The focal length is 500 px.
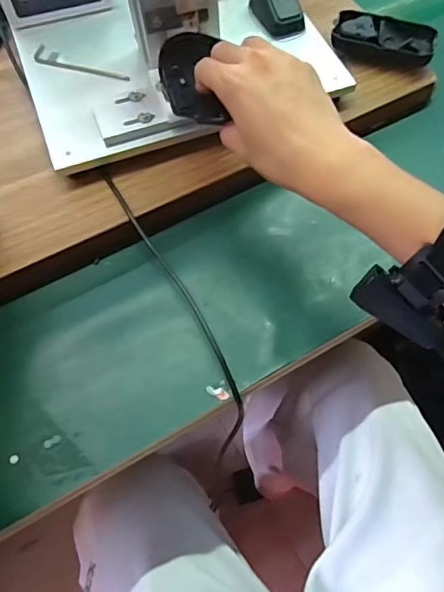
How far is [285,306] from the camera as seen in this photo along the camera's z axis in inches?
17.52

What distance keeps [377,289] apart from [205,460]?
2.652 feet

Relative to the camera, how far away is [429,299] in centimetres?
31.7

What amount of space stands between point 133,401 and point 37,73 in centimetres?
33.9

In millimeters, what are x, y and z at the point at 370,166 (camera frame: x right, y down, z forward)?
(99, -87, 325)

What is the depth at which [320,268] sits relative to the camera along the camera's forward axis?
1.502 ft

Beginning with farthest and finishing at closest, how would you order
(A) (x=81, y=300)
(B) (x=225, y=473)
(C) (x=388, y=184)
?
(B) (x=225, y=473) → (A) (x=81, y=300) → (C) (x=388, y=184)

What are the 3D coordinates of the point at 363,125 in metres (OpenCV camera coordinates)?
(0.152, -0.182, 0.521)

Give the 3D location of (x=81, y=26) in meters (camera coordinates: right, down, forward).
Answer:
(-0.146, -0.285, 0.543)

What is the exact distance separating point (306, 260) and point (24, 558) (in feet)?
2.962

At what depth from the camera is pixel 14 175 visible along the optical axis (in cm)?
48.6

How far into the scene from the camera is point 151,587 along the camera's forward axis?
474mm

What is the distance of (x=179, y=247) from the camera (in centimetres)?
46.4

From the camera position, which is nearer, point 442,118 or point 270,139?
point 270,139

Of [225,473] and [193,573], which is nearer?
[193,573]

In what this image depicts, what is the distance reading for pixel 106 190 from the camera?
476 millimetres

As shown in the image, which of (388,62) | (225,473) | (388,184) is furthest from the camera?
(225,473)

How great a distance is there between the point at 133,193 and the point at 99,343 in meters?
0.141

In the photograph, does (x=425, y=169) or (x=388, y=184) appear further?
(x=425, y=169)

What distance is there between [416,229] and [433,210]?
0.018 metres

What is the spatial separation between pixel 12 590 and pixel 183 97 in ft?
3.262

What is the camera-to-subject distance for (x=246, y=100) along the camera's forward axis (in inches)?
13.65

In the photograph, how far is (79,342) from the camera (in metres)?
0.438
